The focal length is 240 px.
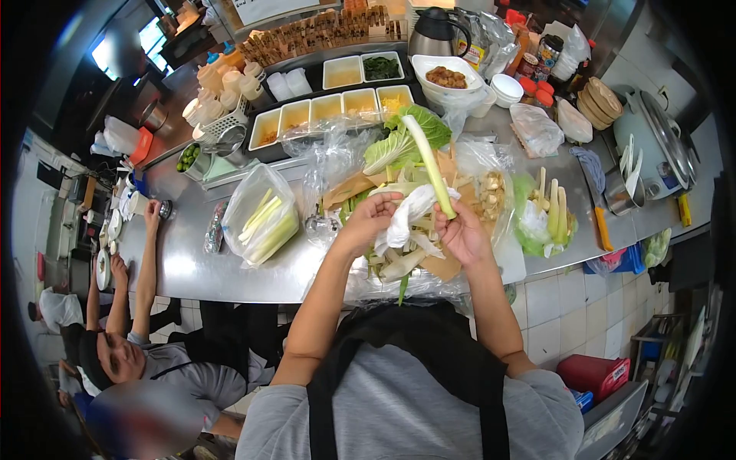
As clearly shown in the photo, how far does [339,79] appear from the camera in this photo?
609 millimetres

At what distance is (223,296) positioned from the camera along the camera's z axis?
539mm

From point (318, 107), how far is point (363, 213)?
0.417 meters

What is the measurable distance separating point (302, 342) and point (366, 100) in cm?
61.2

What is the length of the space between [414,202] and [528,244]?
31.2 cm

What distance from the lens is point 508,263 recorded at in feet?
1.545

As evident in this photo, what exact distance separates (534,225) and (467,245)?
28.1cm

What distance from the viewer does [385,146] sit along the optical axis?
20.24 inches

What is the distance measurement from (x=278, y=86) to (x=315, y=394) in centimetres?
69.9

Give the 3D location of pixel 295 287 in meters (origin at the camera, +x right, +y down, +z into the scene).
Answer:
(-0.178, 0.133, 0.518)

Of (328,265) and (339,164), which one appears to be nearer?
(328,265)

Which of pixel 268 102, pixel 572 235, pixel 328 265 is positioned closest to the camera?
pixel 328 265

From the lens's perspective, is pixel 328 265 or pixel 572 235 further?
pixel 572 235

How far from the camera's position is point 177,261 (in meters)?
0.594

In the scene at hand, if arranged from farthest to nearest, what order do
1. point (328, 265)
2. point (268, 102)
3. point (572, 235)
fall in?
1. point (268, 102)
2. point (572, 235)
3. point (328, 265)

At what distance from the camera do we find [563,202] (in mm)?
475

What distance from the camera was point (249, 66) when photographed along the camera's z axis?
0.477 metres

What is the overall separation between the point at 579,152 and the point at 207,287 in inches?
50.26

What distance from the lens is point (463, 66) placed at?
0.446 metres

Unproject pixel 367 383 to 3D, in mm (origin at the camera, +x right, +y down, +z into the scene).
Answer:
(-5, 179, 233)

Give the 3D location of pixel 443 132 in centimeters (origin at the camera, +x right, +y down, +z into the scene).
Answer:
(17.0, -23.1, 50.2)

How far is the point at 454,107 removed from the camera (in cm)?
47.6

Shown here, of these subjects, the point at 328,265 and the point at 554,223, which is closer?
the point at 328,265
